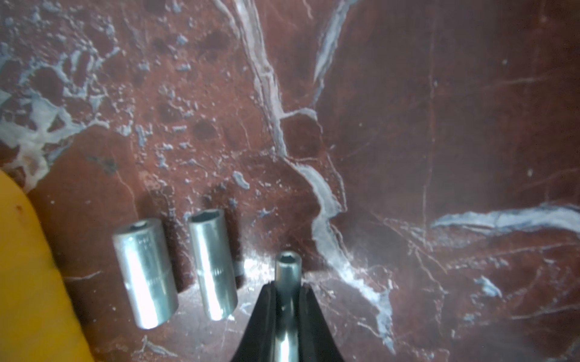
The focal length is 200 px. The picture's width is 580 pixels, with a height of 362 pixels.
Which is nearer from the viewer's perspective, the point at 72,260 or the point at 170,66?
the point at 170,66

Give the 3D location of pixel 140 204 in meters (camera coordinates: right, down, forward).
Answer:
(-0.076, 0.013, 0.107)

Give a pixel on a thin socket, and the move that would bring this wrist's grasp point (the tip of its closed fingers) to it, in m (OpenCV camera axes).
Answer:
[288,266], offset (0.001, -0.016, -0.010)

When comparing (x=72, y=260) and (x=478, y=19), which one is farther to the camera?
(x=72, y=260)

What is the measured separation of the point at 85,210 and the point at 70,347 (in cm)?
7.8

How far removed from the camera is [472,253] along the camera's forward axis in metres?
0.101

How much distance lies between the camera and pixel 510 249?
0.099 m

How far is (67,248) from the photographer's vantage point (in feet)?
0.380

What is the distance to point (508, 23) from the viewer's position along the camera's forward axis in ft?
0.264

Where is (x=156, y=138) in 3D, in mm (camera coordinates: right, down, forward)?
(-63, -18, 99)

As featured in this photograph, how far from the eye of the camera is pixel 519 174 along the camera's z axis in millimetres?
92

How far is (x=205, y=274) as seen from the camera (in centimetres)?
9.6

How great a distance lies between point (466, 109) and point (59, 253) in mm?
221

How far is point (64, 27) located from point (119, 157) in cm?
5.7

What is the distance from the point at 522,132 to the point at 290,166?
0.333 ft

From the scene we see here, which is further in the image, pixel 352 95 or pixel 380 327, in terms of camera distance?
pixel 380 327

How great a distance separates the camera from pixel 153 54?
3.60 inches

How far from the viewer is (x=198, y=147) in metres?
0.099
